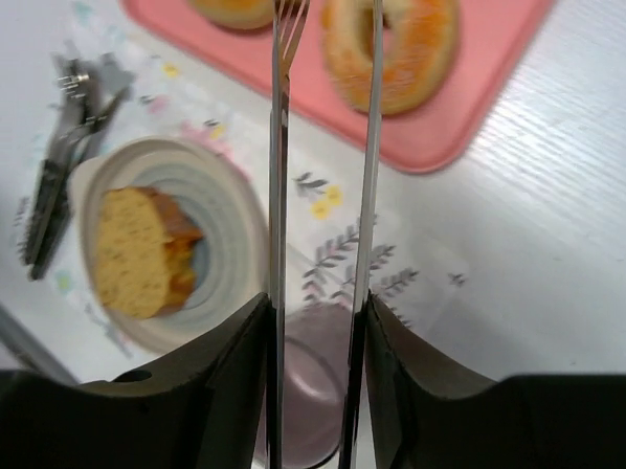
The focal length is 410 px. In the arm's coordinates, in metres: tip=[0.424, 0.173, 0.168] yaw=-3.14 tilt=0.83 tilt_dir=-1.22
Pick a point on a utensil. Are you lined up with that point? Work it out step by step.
Utensil: at (289, 20)
Where the gripper would land if lowered vertically: (401, 258)
Gap right in the image ~ -0.078 m
Gap up in the image ~ 0.161 m
Image right, in the arm's axes = (cos(yaw), sin(yaw)) = (cos(-3.14), sin(-3.14)) = (-1.000, -0.002)
Image up, in the arm's axes = (-sin(yaw), cos(yaw)) = (0.002, -1.000)
Move = gap right * image right + gap up * image up = -0.078 * (-1.000, -0.002) + 0.161 * (0.002, -1.000) = (0.078, -0.161) m
New position = tip + move = (0.424, 0.173) + (0.078, -0.161) = (0.502, 0.012) m
Length of the move = sqrt(0.078**2 + (-0.161)**2) = 0.179 m
Lined up (within 0.02 m)? 0.179 >= 0.02, so no
